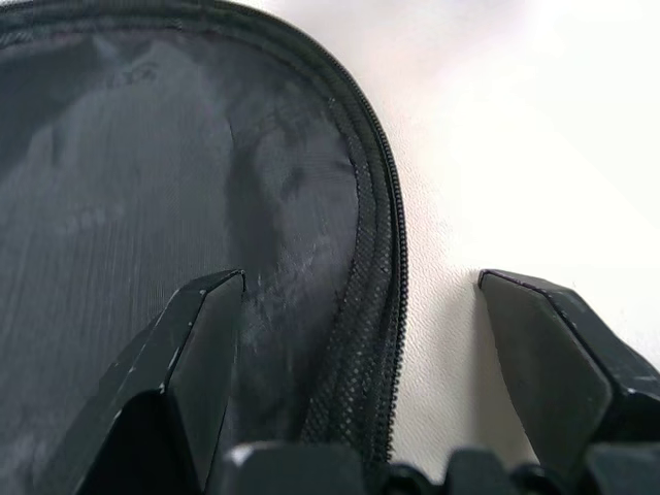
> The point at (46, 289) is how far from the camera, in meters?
0.111 meters
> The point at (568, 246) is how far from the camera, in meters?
0.113 meters
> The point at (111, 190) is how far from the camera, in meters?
0.131 meters
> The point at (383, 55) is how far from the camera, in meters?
0.160 meters
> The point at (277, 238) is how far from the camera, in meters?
0.113 meters
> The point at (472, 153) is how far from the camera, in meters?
0.131 meters
